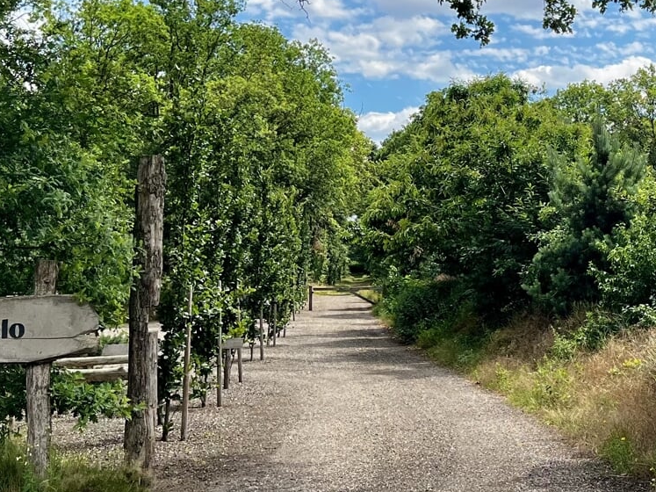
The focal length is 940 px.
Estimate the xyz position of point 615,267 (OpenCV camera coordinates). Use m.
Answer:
(4.78, 0.39, 15.17)

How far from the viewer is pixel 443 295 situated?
25.9m

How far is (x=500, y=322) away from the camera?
20.5 meters

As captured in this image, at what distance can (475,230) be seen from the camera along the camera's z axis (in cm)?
2074

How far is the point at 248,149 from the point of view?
47.3 feet

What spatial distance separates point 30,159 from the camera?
8.44 m

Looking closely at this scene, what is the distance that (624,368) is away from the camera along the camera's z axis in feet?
35.7

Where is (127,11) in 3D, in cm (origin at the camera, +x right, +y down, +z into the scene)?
(-501, -607, 2531)

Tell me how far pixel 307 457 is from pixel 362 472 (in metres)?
1.16

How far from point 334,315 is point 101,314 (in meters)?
31.6

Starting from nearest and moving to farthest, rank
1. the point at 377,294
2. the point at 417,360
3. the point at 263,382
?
the point at 263,382
the point at 417,360
the point at 377,294

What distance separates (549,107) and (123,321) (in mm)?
31473

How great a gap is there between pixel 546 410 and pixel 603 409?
1.88 m

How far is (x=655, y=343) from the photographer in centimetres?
1081

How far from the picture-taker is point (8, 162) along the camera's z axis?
8270mm

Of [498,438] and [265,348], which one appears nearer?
[498,438]

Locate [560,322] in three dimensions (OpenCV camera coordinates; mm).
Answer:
(4223, 1423, 16749)

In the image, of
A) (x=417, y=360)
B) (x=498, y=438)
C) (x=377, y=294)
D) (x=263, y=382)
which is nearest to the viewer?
(x=498, y=438)

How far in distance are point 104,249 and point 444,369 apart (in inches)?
455

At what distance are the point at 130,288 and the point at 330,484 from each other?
263 centimetres

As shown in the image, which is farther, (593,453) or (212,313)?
(212,313)

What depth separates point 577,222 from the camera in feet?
55.5

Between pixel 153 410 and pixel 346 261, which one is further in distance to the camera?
pixel 346 261
